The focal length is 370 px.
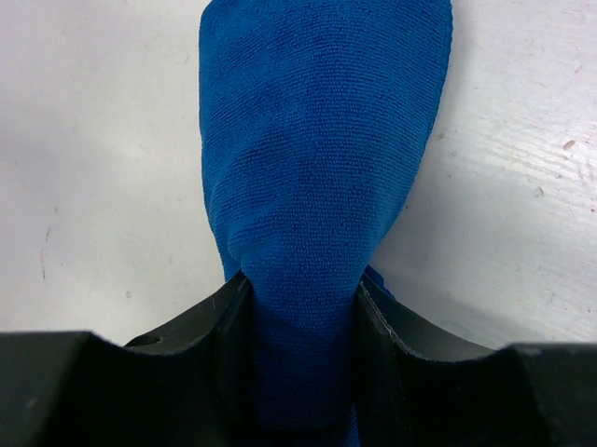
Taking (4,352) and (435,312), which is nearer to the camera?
(4,352)

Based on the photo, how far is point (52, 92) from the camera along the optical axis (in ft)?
0.84

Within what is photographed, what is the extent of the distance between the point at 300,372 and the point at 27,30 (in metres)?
0.32

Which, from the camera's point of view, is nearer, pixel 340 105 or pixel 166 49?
pixel 340 105

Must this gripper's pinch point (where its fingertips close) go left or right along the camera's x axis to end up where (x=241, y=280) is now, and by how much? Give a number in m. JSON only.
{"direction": "left", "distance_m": 0.020}

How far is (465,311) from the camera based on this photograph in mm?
148

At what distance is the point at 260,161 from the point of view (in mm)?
113

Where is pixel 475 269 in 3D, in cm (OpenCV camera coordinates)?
(6.7, 1.6, 14.6)

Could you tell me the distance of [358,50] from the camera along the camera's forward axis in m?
0.11

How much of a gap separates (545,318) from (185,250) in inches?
7.02

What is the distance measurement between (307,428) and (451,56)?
14.5 cm

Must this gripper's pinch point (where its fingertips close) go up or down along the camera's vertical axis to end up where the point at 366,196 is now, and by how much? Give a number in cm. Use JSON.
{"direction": "up", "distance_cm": 2.8}

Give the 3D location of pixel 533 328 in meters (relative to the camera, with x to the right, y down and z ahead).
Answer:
(0.086, 0.038, 0.138)

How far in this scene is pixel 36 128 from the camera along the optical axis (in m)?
0.27

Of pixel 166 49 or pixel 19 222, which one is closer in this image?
pixel 166 49

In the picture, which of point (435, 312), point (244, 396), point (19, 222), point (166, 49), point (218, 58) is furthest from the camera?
point (19, 222)

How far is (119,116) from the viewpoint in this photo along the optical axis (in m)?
0.23

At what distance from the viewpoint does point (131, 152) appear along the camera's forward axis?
0.23 metres

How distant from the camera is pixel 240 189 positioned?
11.6 centimetres

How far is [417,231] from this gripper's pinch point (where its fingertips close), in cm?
5.1

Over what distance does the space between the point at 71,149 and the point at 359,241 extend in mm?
235

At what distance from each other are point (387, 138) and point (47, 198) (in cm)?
26.7

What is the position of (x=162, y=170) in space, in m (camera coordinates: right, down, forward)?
(-0.084, -0.035, 0.215)

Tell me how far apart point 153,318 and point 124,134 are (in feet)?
0.38

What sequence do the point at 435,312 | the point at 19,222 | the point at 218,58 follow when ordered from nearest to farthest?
1. the point at 218,58
2. the point at 435,312
3. the point at 19,222

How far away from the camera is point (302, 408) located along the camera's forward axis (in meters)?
0.11

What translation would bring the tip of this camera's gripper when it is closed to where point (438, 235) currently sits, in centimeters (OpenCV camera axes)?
(5.6, -1.6, 0.1)
